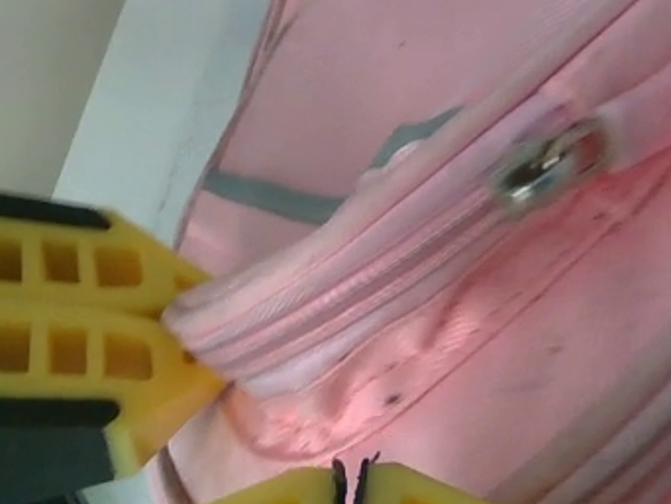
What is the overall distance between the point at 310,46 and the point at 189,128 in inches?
10.77

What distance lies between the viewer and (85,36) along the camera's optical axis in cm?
69.8

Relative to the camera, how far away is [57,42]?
0.69 m

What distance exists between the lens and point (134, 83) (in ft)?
2.00

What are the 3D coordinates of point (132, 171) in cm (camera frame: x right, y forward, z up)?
(-15.0, 57.1, 6.0)

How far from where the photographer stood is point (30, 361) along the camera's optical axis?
0.471 ft

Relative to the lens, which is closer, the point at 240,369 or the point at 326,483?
the point at 326,483

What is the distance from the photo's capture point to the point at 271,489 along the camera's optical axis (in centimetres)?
8.3

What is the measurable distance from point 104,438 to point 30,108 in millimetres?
616

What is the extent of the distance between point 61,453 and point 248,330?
4.6 centimetres

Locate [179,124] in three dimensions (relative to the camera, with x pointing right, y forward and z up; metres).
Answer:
(-0.108, 0.533, 0.088)

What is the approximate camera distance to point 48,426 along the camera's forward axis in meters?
0.14

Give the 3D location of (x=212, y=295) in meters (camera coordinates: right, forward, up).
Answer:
(-0.024, 0.150, -0.008)

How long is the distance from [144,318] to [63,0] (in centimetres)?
60.7

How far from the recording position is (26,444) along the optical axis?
0.14 meters

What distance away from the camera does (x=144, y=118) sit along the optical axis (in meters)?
0.58

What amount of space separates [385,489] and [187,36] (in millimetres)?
515

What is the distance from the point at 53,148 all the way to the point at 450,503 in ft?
2.32

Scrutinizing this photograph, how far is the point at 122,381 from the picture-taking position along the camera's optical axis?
151mm
